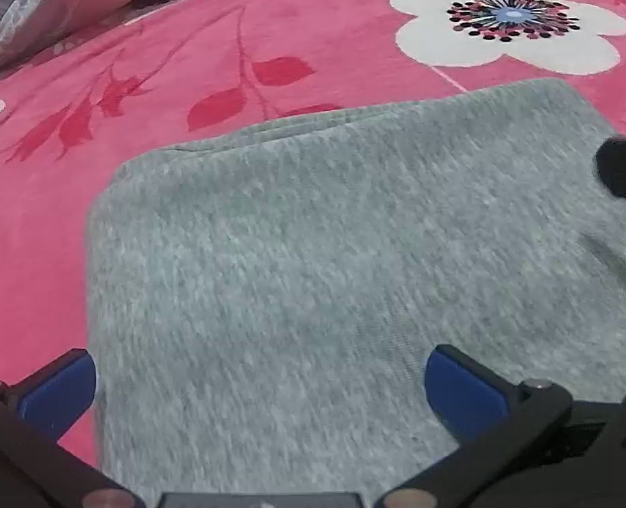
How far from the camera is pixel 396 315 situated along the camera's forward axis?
0.506ft

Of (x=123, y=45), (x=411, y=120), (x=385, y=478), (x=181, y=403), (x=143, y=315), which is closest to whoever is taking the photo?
(x=385, y=478)

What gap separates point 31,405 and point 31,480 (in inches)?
1.41

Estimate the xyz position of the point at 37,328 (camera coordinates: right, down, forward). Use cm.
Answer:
(-13.2, 3.7, 21.8)

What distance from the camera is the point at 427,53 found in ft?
1.23

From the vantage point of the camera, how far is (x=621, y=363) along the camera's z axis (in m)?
0.12

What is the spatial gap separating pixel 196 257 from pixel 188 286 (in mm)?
12

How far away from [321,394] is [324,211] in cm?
7.1

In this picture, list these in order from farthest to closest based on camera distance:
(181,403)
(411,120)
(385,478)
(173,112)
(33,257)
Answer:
(173,112)
(33,257)
(411,120)
(181,403)
(385,478)

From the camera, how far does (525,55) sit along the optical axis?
350 millimetres

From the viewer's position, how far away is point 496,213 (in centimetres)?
17.5

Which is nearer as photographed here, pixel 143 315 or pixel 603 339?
pixel 603 339

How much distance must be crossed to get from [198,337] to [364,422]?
2.35 inches

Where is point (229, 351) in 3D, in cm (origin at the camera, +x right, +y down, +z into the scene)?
(-2.5, 3.0, 15.4)

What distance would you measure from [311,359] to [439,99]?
12.6 centimetres

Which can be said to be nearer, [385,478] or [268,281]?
[385,478]

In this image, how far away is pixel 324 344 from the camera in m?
0.15

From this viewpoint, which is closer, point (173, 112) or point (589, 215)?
point (589, 215)

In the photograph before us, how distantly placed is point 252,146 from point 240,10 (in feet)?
1.17

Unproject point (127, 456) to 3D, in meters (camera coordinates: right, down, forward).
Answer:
(-0.054, 0.061, 0.135)

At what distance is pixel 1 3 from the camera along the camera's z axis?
45.1 cm

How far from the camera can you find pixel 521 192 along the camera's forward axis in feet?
0.59

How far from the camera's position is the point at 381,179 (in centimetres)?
19.0
